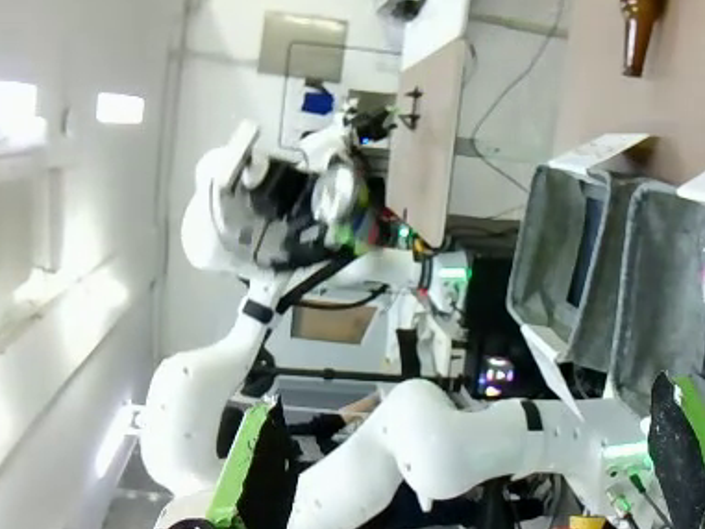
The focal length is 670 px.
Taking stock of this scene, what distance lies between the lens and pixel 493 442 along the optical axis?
0.867 m

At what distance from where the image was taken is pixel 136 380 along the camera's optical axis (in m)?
4.838

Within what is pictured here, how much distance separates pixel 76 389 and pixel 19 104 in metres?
1.673

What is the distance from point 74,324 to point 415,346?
7.752 ft

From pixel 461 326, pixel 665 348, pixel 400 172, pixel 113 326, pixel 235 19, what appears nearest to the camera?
pixel 665 348

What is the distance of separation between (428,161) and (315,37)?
390.7cm

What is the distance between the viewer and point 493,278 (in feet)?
6.386

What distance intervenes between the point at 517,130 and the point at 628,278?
6.387ft

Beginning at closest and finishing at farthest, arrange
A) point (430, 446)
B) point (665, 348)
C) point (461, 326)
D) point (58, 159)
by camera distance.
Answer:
point (665, 348), point (430, 446), point (461, 326), point (58, 159)

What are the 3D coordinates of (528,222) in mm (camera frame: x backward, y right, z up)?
(-909, 243, 58)

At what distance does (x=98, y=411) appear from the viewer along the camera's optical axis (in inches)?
157.95

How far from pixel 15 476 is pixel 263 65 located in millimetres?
3897

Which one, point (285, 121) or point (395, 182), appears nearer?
point (395, 182)

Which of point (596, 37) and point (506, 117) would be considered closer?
point (596, 37)

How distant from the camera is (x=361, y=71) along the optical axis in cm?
552.2

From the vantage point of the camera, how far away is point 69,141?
3423 mm

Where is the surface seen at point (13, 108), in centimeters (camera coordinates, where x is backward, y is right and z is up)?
(-273.2, -155.0, 68.3)

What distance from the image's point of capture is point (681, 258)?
591 millimetres

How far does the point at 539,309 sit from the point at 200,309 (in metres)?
5.068

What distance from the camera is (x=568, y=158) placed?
80.1 cm

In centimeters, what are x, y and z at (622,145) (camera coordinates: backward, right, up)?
(-73.1, 31.3, 14.0)

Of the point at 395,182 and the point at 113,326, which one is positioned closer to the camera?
the point at 395,182

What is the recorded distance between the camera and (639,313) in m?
0.605
